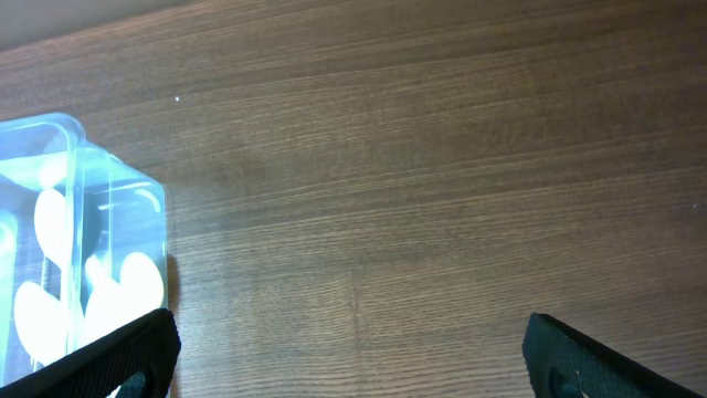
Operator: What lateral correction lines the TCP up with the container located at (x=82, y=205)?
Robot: My estimate is 22.2cm left.
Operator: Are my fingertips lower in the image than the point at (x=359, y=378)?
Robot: No.
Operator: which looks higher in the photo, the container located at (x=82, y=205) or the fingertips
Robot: The container located at (x=82, y=205) is higher in the photo.
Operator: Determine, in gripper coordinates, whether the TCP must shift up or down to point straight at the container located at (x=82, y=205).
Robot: It's down.
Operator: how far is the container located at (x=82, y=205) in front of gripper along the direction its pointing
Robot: The container located at (x=82, y=205): 19.0cm.
